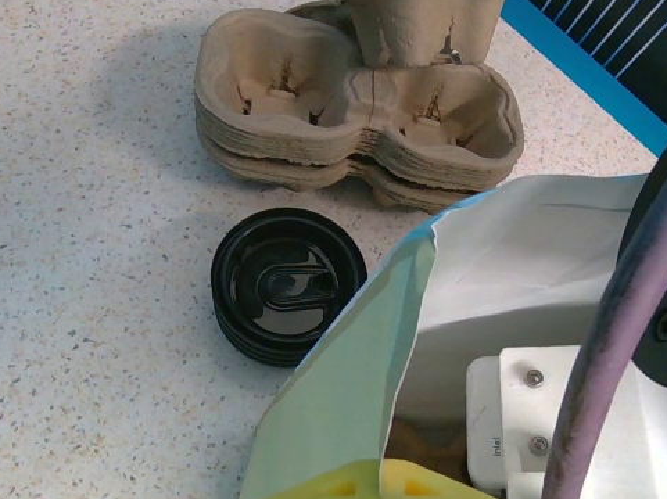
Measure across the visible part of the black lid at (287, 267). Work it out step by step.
True size ≈ 9.2 cm
Edge pixels: (229, 340), (327, 219)
Size in pixels = sqrt((327 - 229)^2 + (340 - 219)^2) = 156 px
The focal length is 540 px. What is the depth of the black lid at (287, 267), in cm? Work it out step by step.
Distance = focal length * true size / size in pixels = 540 * 9.2 / 156 = 31.8 cm
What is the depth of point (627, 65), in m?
0.571
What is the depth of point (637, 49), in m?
0.554
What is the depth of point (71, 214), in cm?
34.4
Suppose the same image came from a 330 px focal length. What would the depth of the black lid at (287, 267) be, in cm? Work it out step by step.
Distance = focal length * true size / size in pixels = 330 * 9.2 / 156 = 19.5 cm
